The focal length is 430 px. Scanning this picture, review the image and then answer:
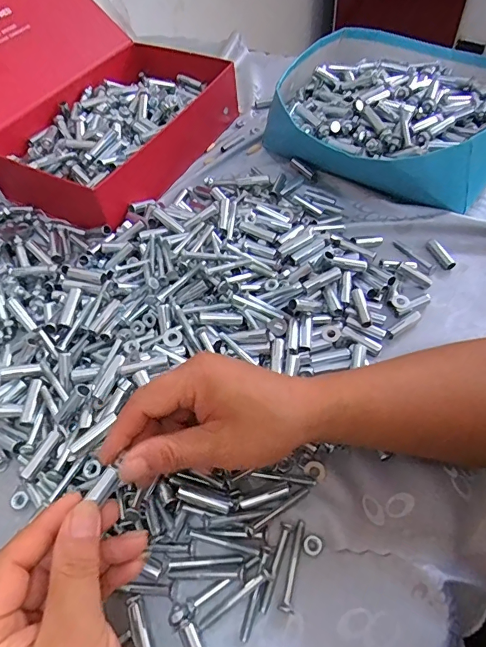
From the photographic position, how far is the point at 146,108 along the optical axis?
0.550 m

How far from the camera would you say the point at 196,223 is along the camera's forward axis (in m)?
0.447

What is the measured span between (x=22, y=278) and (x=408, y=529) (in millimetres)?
432

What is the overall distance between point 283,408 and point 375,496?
12.5 cm

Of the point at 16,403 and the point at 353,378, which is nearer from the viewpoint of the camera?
the point at 353,378

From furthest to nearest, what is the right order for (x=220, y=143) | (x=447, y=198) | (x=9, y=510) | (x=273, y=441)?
(x=220, y=143) > (x=447, y=198) > (x=9, y=510) > (x=273, y=441)

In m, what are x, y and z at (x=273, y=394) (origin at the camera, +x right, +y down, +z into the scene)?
(0.020, 0.045, 0.277)

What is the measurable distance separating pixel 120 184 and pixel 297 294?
0.240 metres

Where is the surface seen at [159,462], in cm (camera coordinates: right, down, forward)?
(-5.0, 8.3, 26.7)

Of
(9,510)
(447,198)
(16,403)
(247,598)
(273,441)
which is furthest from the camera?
(447,198)

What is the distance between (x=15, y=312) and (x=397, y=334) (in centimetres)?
36.7

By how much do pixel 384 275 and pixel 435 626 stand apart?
28.3 cm

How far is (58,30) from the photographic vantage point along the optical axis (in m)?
0.573

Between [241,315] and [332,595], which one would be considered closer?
[332,595]

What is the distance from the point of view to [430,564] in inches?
11.94

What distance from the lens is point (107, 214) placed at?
47.1 cm

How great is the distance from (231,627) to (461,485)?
196mm

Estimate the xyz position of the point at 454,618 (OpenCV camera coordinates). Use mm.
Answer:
(142, 196, 294)

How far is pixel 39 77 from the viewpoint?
1.792 ft

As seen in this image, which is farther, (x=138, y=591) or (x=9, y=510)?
(x=9, y=510)

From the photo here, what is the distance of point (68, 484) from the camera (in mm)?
326

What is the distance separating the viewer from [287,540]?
0.318m

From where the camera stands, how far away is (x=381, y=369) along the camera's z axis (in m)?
0.319
